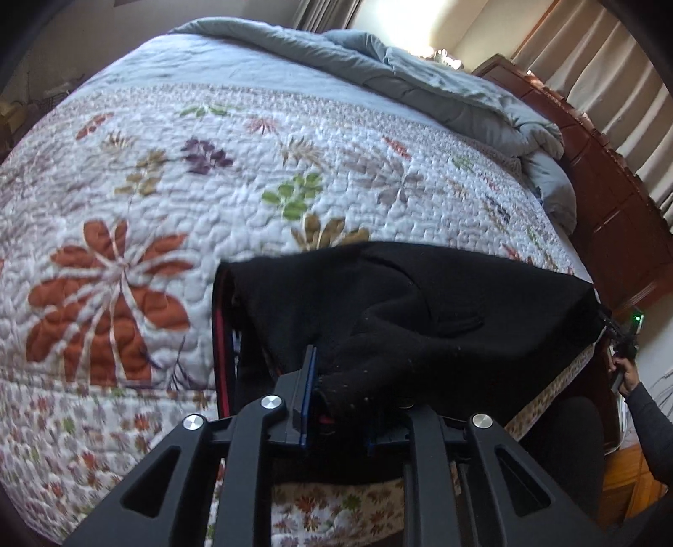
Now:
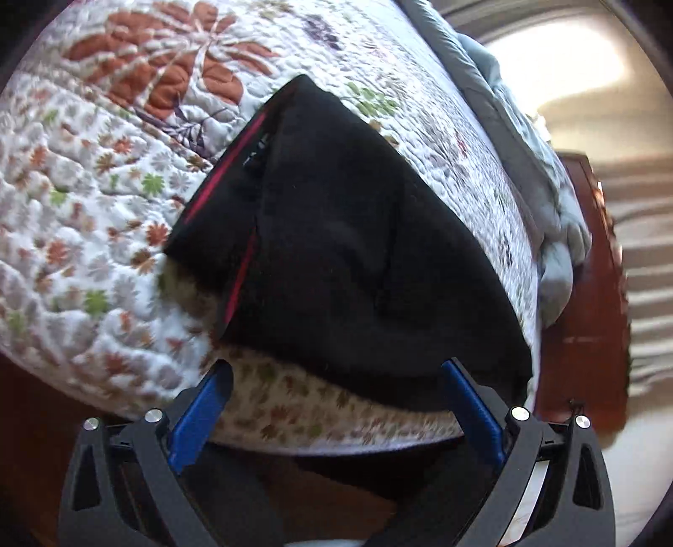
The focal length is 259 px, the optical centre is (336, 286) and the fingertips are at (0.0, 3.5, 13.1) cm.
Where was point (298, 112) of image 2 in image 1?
[248, 295]
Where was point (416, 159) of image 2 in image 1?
[368, 216]
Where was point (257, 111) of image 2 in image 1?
[211, 316]
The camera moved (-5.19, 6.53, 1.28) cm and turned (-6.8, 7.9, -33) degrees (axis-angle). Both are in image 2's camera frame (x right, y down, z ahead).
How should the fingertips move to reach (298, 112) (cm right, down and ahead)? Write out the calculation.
Same point in image 1: (248, 295)
Lens distortion: too large to triangulate
Depth ≈ 15.1 cm
Right of the camera ≈ -2.7 cm
Down from the camera ≈ -12.2 cm
From the fingertips = (right, down, depth) − fingertips = (-2.7, -12.2, 15.1) − (0.0, 3.5, 13.1) = (-2.7, -15.7, 2.0) cm
Is that point where the fingertips would close? no
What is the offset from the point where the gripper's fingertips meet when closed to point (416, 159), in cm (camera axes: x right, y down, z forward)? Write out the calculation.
Same point in image 1: (368, 216)
Lens distortion: too large to triangulate
Depth ≈ 28.6 cm
Right of the camera ≈ 10.1 cm
Down from the camera ≈ -15.9 cm
From the fingertips = (right, down, depth) − fingertips = (10.1, -15.9, 28.6) − (0.0, 3.5, 13.1) = (10.1, -19.4, 15.5) cm
Is that point where the fingertips would close? no
